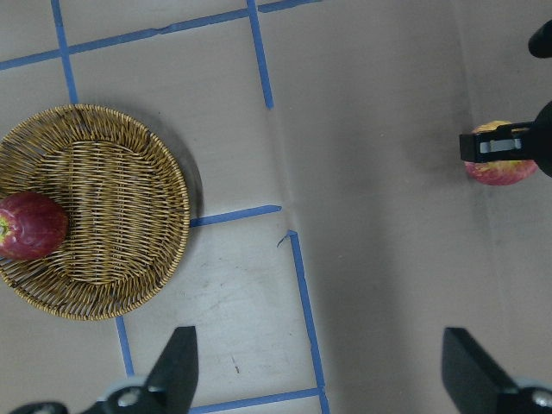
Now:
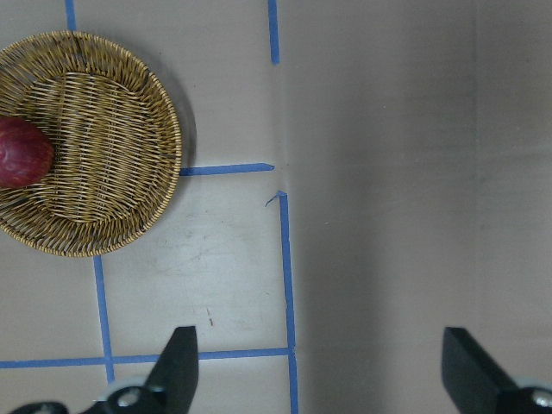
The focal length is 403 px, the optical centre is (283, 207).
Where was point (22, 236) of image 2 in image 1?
[45, 305]
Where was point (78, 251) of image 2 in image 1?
[100, 314]
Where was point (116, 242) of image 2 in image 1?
[136, 301]
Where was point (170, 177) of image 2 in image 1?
[180, 230]
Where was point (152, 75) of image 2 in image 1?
[153, 135]
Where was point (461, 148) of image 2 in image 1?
[464, 166]
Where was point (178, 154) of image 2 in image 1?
[185, 208]
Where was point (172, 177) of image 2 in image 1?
[183, 230]
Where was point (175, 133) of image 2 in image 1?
[181, 187]
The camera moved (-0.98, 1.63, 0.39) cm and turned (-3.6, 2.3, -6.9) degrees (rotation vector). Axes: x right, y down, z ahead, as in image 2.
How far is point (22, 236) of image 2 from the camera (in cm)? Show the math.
Match in image 1: (45, 305)
Lens distortion: small
Without the rotation = (45, 305) rotated by (3.6, -2.3, 6.9) degrees = (17, 250)
Shift in y = 250 − 236 = 14 px
Pixels from centre = 250 − 207 = 43 px
Depth = (focal length × move down − pixels from centre × move ahead) ÷ shift = (403 × 1.63 − 43 × 0.39) ÷ 14 = (656.89 − 16.77) ÷ 14 = 640.12 ÷ 14 = 45.7 cm
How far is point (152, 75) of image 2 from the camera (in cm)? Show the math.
Match in image 1: (153, 135)
Lens distortion: small
Without the rotation = (153, 135) rotated by (3.6, -2.3, 6.9) degrees = (144, 91)
Shift in y = 91 − 75 = 16 px
Pixels from centre = 91 − 207 = -116 px
Depth = (focal length × move down − pixels from centre × move ahead) ÷ shift = (403 × 1.63 − (-116) × 0.39) ÷ 16 = (656.89 − (-45.24)) ÷ 16 = 702.13 ÷ 16 = 43.9 cm
